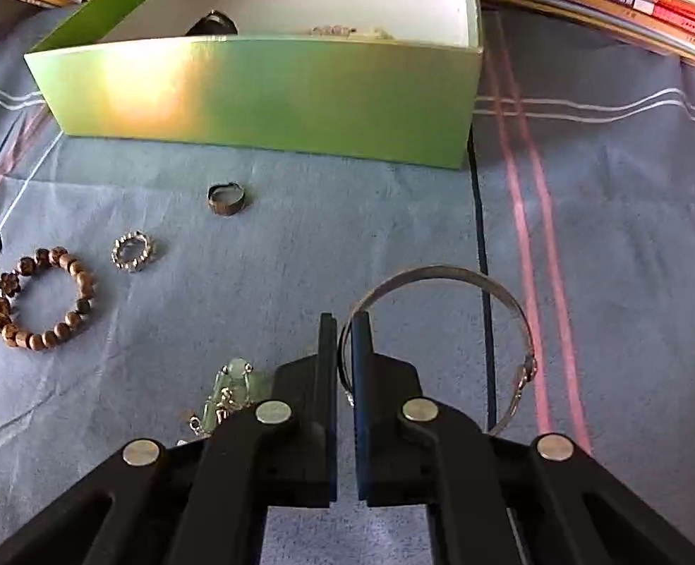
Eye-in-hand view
The distance from the camera to pixel (x=107, y=415) comes out to 6.2 inches.
Pixel (x=550, y=408) has a depth from the camera of 6.0 inches.
The camera is separated from pixel (x=686, y=97) by 9.2 inches.
From where the picture was taken, pixel (x=195, y=535) is about 2.0 inches away.
In this image, the depth of pixel (x=212, y=214) is roughly 8.3 inches.
The distance from the camera to pixel (x=399, y=293) is 7.2 inches.
Pixel (x=149, y=404) is at a depth of 6.4 inches.
distance from pixel (x=149, y=404) to pixel (x=195, y=535) is roughly 5.0 inches
